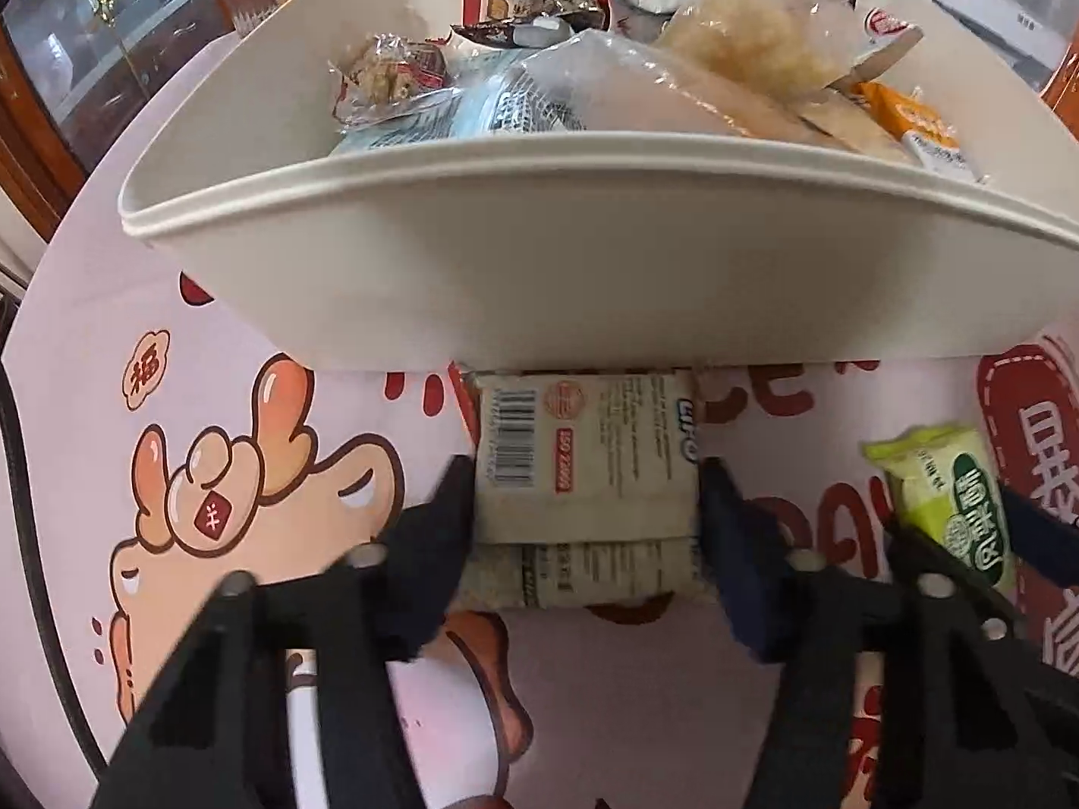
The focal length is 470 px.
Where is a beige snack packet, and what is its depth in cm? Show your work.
Position in the image: (580, 458)
Opposite edges: (477, 461), (697, 457)
Size in pixels = √((697 - 477)² + (461 - 457)²) = 220 px
Real size ≈ 5.7 cm
Distance from the camera = focal length · real size / size in pixels = 470 · 5.7 / 220 = 12.2 cm
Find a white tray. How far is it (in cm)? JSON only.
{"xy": [546, 248], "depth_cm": 8.2}
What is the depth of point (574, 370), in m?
0.13
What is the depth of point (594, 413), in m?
0.12
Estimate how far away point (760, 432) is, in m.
0.13
